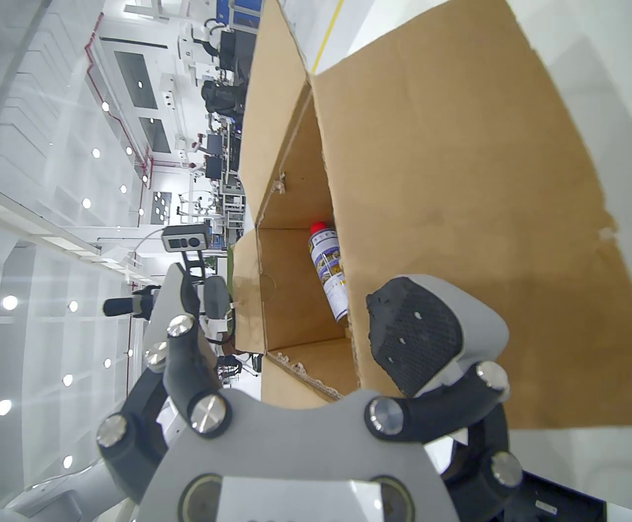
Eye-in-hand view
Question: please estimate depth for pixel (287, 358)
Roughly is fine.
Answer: 1 ft.

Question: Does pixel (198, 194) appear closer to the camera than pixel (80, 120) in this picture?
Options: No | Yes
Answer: No

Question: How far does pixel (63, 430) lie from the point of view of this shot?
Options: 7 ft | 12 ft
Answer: 12 ft

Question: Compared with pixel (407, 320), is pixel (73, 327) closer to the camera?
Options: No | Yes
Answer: No

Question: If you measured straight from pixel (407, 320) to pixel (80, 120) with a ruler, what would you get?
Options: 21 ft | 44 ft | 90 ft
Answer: 21 ft

